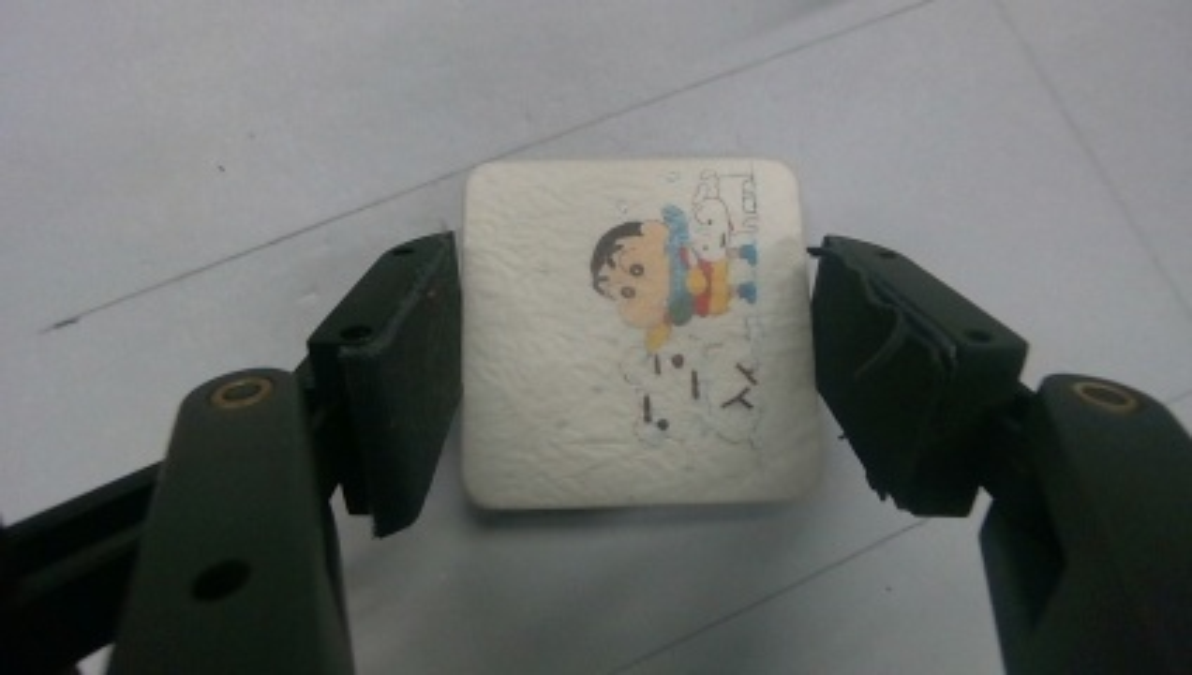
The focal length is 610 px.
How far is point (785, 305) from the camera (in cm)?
9.8
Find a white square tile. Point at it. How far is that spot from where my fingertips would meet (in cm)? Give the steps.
Where the fingertips would meet: pixel (623, 311), depth: about 10.8 cm
White square tile: pixel (639, 330), depth: about 9.7 cm
Forward = object depth - fingertip depth = 9.7 - 10.8 = -1.1 cm
Right of the fingertips: about 0.2 cm
Down from the fingertips: about 0.3 cm
Total distance = sqrt(forward^2 + right^2 + down^2) = sqrt((-1.1)^2 + 0.2^2 + 0.3^2) = 1.2 cm
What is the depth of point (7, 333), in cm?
10.4
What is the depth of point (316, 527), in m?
0.055
